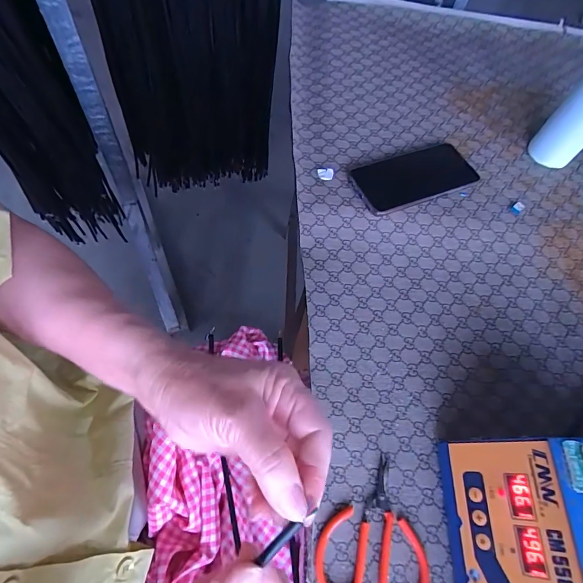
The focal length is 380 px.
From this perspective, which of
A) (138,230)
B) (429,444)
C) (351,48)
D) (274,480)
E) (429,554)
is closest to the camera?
(274,480)

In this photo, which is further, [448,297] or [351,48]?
[351,48]

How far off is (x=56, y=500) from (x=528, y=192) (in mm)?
558

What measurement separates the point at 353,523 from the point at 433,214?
1.085 feet

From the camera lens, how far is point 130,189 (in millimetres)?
884

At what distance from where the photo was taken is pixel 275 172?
4.153 feet

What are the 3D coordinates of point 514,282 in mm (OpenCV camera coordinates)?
(250, -10, 427)

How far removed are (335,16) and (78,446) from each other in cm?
66.7

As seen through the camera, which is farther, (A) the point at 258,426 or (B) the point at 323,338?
(B) the point at 323,338

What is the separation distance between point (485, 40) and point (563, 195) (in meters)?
0.31

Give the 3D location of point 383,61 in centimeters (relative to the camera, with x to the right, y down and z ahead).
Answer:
(13.5, -33.7, 55.8)

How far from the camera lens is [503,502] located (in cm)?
28.5

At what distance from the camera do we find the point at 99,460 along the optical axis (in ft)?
0.95

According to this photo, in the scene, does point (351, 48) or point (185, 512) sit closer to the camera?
point (185, 512)

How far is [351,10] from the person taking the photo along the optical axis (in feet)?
1.98

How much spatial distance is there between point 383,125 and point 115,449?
18.72 inches

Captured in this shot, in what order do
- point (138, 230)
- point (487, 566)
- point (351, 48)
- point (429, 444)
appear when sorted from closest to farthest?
point (487, 566), point (429, 444), point (351, 48), point (138, 230)

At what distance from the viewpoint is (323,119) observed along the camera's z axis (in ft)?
1.64

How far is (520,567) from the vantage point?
0.873ft

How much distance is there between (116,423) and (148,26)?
0.56 m

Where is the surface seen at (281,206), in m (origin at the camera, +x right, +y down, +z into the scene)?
(-0.031, -0.277, 1.237)

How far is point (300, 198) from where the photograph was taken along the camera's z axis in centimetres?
43.8

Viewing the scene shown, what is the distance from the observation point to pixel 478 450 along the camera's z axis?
12.06 inches
